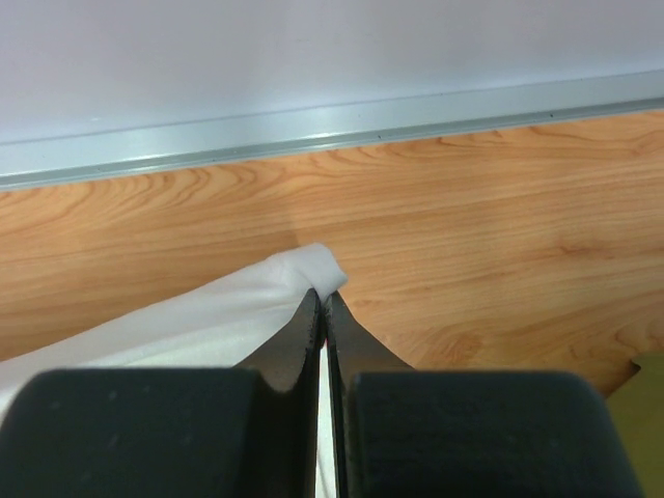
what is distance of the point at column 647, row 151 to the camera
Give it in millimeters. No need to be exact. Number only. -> 283
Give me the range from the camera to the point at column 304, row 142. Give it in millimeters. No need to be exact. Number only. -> 265
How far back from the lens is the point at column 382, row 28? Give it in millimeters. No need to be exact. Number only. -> 200
